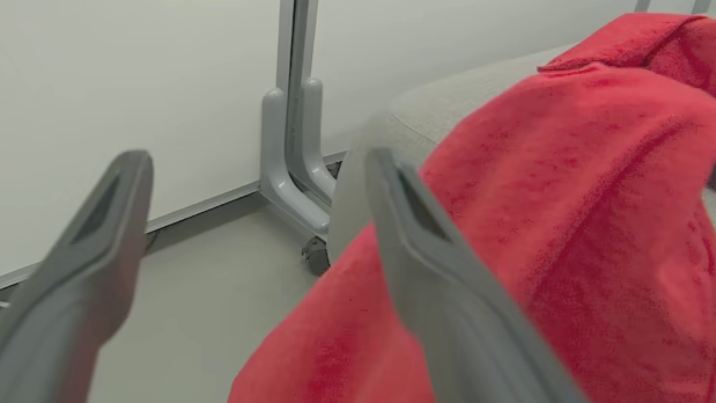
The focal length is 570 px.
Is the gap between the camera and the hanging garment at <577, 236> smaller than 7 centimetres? no
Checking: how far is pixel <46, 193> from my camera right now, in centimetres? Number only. 66.7
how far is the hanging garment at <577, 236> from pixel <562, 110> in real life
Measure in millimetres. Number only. 33
